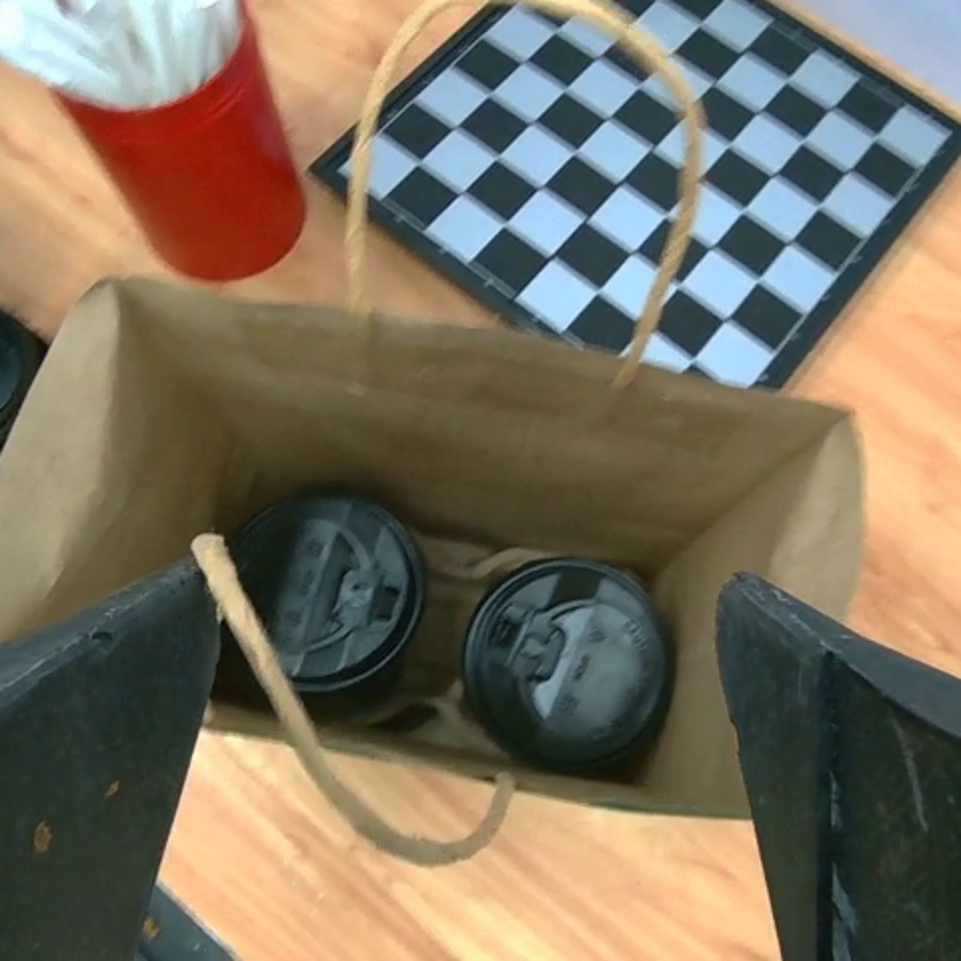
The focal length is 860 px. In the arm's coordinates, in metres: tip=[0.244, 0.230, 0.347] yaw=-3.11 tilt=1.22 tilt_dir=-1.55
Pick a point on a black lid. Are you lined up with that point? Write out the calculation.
Black lid: pixel (563, 655)
Where the gripper would land, going straight down: (466, 696)
Gap right in the picture ≈ 0.041 m
Gap up in the picture ≈ 0.016 m
Picture right, in the arm's axes = (cos(yaw), sin(yaw)) = (cos(-3.11), sin(-3.11)) = (-1.000, -0.032)
Picture up, in the arm's axes = (-sin(yaw), cos(yaw)) = (0.032, -1.000)
Move = gap right · picture right + gap up · picture up = 0.041 · (-1.000, -0.032) + 0.016 · (0.032, -1.000) = (-0.040, -0.017) m
Goal = tip + move = (0.244, 0.230) + (-0.040, -0.017) = (0.204, 0.213) m
Length of the move = √((-0.040)² + (-0.017)²) = 0.043 m
Lined up (within 0.02 m)? 0.043 ≥ 0.02, so no
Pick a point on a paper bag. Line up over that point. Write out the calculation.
Paper bag: pixel (217, 401)
Where the gripper would land, going straight down: (466, 696)
Gap right in the picture ≈ -0.088 m
Gap up in the picture ≈ 0.092 m
Picture right, in the arm's axes = (cos(yaw), sin(yaw)) = (cos(-3.11), sin(-3.11)) = (-1.000, -0.032)
Picture up, in the arm's axes = (-sin(yaw), cos(yaw)) = (0.032, -1.000)
Move = gap right · picture right + gap up · picture up = -0.088 · (-1.000, -0.032) + 0.092 · (0.032, -1.000) = (0.091, -0.089) m
Goal = tip + move = (0.244, 0.230) + (0.091, -0.089) = (0.335, 0.141) m
Length of the move = √(0.091² + (-0.089)²) = 0.127 m
Lined up already (within 0.02 m)? 0.127 ≥ 0.02, so no
